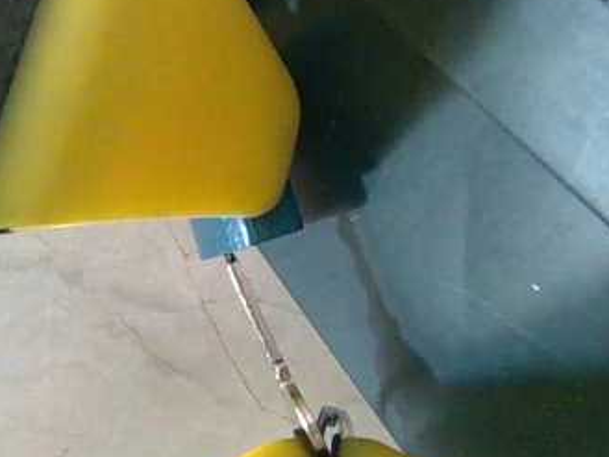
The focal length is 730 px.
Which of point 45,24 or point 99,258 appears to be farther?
point 99,258

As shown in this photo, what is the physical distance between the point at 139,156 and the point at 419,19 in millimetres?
27

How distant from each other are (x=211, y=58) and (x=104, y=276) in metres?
0.131

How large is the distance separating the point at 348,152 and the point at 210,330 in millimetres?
88

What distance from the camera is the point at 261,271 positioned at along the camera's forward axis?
6.96 inches

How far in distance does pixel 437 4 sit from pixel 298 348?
0.115m

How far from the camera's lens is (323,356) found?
0.164m

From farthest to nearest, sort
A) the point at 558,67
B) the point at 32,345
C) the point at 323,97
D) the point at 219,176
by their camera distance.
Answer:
the point at 32,345, the point at 323,97, the point at 219,176, the point at 558,67

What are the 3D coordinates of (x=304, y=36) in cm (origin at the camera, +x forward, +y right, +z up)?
(9.4, 0.0, 2.5)

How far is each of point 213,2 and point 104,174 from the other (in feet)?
0.064

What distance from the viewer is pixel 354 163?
9.8cm

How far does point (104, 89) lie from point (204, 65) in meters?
0.012

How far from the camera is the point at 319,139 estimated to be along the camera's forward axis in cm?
10.3

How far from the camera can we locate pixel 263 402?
163 millimetres

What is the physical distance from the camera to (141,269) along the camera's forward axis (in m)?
0.186

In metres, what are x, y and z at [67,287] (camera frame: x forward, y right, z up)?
(0.189, -0.061, -0.015)

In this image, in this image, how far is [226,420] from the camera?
0.163m

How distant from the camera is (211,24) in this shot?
0.216 ft

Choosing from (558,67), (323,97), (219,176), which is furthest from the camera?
(323,97)

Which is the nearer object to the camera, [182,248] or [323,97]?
[323,97]

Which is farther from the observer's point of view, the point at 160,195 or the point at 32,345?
the point at 32,345

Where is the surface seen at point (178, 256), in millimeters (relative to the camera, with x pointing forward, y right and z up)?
(185, -32, -7)

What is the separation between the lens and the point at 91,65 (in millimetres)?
55
